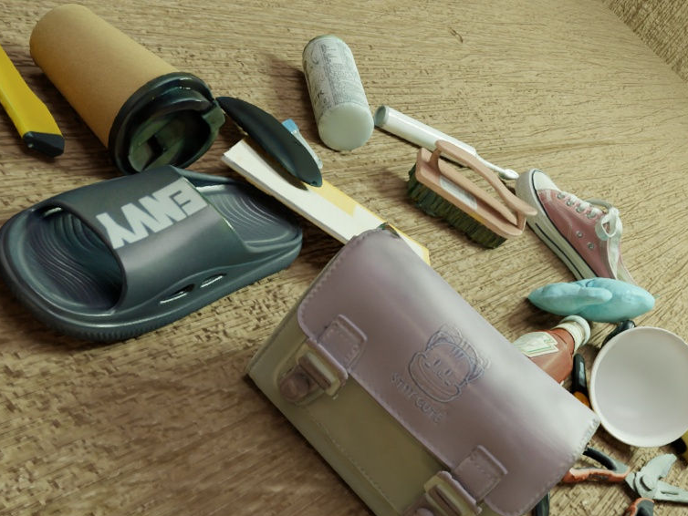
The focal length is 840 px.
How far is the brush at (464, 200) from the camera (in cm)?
91.9
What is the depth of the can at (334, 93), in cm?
90.4
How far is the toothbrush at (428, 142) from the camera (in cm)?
103.7
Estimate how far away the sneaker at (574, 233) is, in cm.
104.6
